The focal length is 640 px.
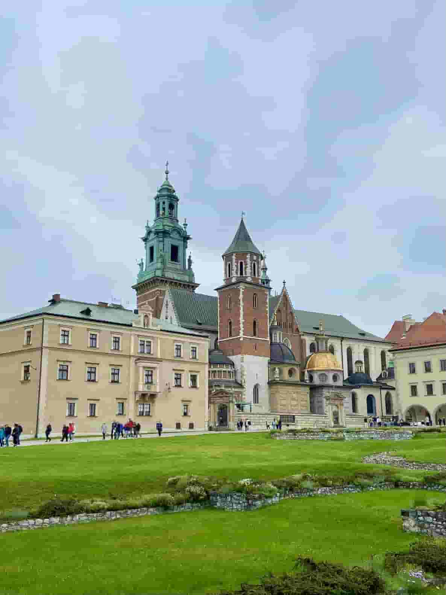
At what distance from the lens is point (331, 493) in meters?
24.8

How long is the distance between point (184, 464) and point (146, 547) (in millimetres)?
12985

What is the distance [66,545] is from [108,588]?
13.0 ft

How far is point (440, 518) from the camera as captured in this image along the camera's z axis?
17.7 metres

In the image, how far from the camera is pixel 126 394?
204 feet

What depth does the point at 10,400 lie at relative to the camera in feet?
193

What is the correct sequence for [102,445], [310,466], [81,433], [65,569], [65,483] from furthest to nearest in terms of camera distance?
[81,433] → [102,445] → [310,466] → [65,483] → [65,569]

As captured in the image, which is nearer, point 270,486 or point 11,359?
point 270,486

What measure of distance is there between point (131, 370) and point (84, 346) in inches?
224

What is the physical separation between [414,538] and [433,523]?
30.0 inches

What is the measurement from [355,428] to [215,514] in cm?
5179

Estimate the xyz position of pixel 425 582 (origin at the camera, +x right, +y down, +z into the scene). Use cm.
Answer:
(417, 585, 1311)

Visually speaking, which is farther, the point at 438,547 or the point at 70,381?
the point at 70,381

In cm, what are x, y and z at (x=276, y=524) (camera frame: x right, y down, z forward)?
(162, 689, 1942)

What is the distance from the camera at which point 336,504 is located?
22484 mm

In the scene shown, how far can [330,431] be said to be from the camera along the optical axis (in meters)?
55.2

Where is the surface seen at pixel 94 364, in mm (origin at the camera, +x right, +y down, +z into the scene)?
(-12124, 6355, 60250)

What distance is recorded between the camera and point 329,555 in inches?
618

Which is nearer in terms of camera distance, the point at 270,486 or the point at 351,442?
the point at 270,486

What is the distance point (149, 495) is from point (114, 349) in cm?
4102

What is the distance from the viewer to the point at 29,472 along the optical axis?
2522cm

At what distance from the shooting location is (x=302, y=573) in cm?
1291

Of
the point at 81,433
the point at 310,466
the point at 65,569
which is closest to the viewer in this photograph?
the point at 65,569
